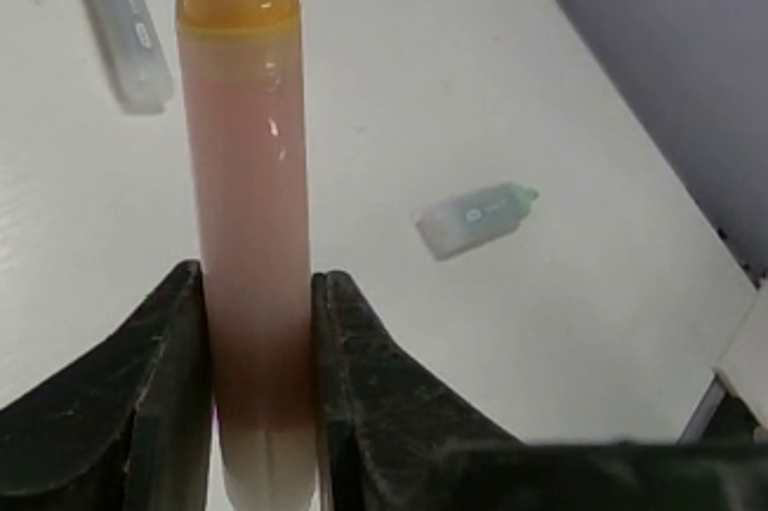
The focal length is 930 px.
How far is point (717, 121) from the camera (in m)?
0.708
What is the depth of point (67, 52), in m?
0.381
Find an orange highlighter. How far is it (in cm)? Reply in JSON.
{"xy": [239, 5], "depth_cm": 9.7}
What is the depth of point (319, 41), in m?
0.490
